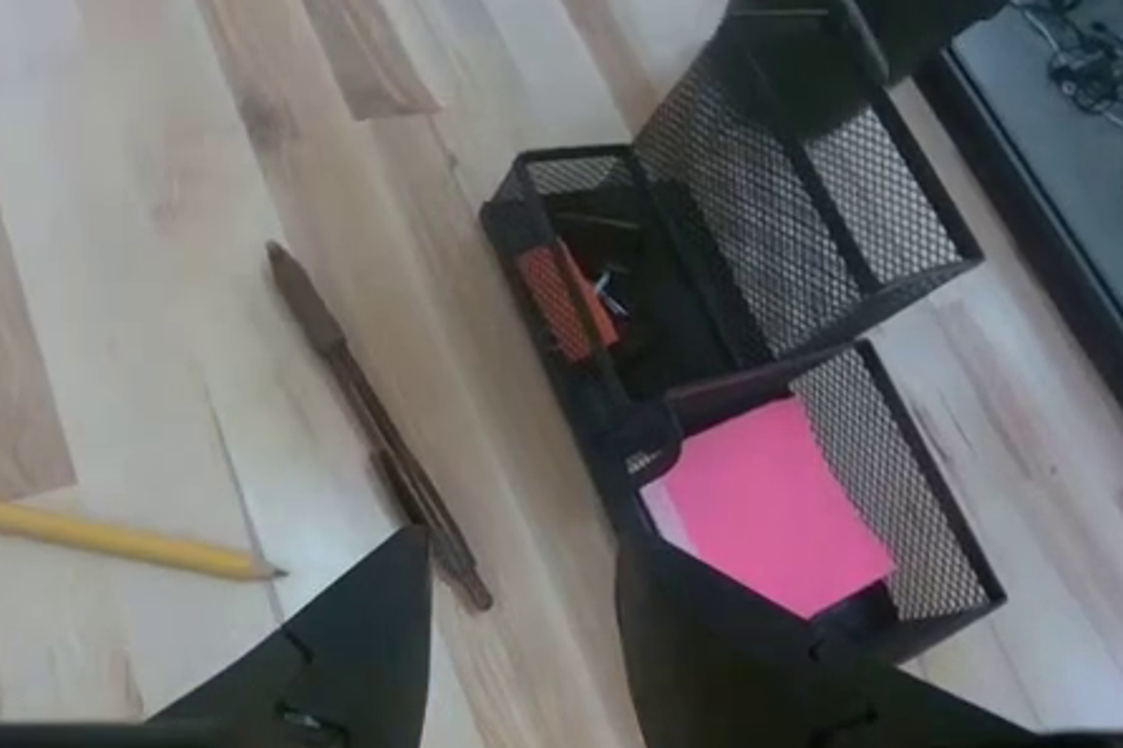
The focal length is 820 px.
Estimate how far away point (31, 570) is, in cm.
22.4
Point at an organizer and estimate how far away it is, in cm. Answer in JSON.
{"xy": [711, 248], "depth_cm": 29.8}
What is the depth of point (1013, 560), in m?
0.360
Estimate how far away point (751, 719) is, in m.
0.069
